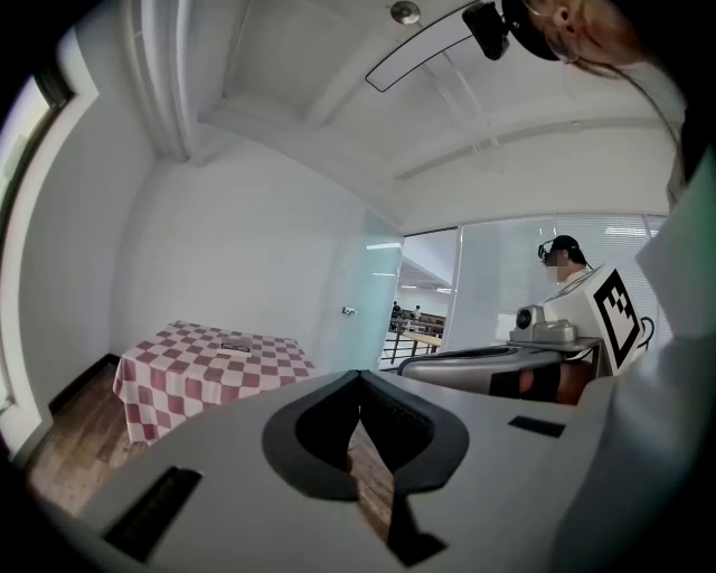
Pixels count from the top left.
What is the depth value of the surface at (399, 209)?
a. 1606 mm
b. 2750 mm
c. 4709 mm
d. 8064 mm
b
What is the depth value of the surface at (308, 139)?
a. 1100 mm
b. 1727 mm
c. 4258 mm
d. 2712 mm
b
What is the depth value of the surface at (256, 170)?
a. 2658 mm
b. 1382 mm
b
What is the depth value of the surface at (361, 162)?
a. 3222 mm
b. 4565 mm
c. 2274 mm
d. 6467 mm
c
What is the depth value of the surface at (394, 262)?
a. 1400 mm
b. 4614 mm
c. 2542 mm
c
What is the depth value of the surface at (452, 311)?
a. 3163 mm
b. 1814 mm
b
